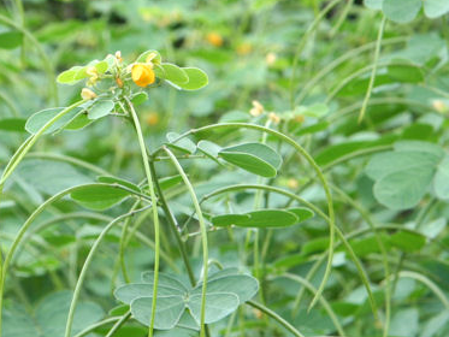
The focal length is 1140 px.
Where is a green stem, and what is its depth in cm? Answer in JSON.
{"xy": [153, 214], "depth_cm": 61.5}
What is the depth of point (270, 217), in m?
0.690
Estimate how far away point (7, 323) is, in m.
0.889
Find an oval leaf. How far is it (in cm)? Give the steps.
Pixel: (258, 219)
Opposite edges: (212, 220), (297, 218)
Apparent size = sqrt((297 - 212)**2 + (220 - 218)**2) = 85 px
True size ~ 5.2 cm
Distance = focal length * true size / apparent size = 1140 * 5.2 / 85 = 69.7 cm
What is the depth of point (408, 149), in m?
0.890
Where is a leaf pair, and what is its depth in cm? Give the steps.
Pixel: (187, 297)
Opposite edges: (119, 300), (258, 289)
Apparent size = sqrt((258 - 119)**2 + (300 - 289)**2) = 139 px
True size ~ 8.1 cm
Distance = focal length * true size / apparent size = 1140 * 8.1 / 139 = 66.4 cm
